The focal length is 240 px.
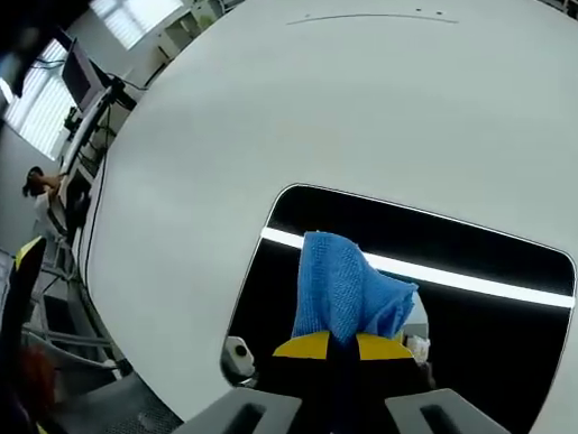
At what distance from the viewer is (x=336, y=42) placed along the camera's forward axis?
0.25 meters

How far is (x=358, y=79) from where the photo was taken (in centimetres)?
20.5

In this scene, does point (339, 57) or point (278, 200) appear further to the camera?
point (339, 57)

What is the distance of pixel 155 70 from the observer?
3.25 meters

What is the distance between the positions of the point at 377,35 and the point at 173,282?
379mm

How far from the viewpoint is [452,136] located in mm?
144

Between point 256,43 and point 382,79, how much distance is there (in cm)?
27.8

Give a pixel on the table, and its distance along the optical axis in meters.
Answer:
(385,102), 0.180 meters

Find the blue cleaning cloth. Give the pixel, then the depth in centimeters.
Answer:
(346, 286), 10.7 centimeters

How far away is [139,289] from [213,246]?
4.89 inches

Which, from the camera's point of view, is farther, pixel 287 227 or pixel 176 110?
pixel 176 110

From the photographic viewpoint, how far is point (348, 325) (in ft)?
0.32

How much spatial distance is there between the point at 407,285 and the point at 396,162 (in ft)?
0.30

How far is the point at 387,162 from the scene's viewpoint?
15.8cm

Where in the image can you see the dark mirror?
(485, 325)

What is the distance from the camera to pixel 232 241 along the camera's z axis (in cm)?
18.5

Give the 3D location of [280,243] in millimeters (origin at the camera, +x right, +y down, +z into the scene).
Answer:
(-6, 18, 162)

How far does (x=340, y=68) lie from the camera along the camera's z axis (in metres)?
0.22

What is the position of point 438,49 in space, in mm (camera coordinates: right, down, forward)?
(165, -207, 187)

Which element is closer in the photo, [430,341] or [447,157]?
[430,341]
